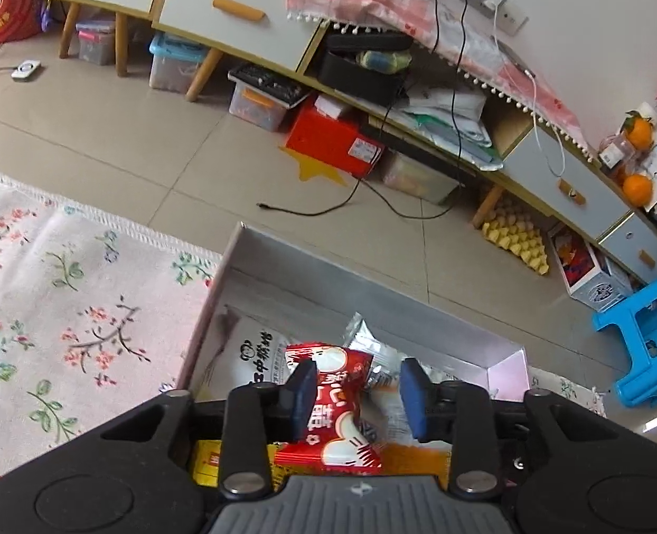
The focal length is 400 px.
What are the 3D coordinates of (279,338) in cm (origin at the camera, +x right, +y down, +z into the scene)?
(-2.9, 4.2, 22.9)

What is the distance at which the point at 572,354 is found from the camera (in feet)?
3.206

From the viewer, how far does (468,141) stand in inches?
33.24

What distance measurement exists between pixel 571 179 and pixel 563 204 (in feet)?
0.305

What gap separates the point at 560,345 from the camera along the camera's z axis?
97.1 centimetres

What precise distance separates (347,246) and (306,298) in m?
0.564

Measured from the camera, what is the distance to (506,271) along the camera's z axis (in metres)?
1.048

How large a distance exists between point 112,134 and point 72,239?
25.74 inches

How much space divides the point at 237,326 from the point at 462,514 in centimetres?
18.4

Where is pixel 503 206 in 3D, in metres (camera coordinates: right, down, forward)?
(0.563, -0.198, 1.176)

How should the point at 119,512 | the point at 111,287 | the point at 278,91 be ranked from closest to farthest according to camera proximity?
the point at 119,512 → the point at 111,287 → the point at 278,91

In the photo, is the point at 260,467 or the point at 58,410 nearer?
the point at 260,467

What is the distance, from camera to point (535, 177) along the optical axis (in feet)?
2.959

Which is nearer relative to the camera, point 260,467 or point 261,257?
point 260,467

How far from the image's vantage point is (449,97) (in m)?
0.839

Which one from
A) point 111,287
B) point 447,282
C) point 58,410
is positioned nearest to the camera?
point 58,410

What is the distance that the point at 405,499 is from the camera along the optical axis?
55 mm

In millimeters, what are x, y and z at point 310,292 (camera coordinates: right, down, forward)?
(-12, 18, 268)

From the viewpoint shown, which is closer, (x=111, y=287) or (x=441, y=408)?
(x=441, y=408)

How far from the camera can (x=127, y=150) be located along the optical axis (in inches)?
28.51

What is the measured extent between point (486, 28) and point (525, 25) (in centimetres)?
16.9

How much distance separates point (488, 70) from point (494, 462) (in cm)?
88.8

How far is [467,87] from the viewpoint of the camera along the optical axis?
2.765 feet
